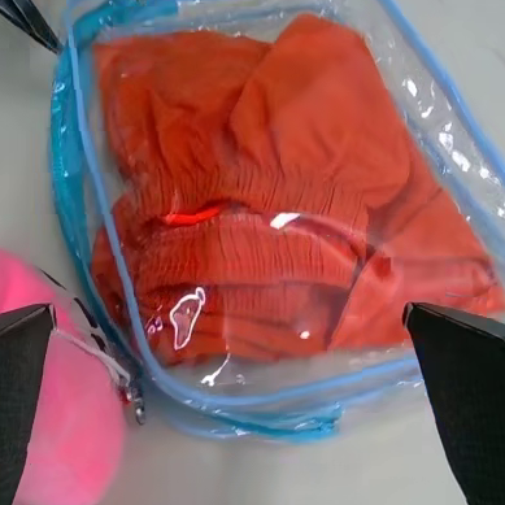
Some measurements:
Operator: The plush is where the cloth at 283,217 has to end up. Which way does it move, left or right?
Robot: left
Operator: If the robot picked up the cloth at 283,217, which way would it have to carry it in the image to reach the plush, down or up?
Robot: down
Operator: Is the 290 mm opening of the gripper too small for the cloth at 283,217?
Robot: No.
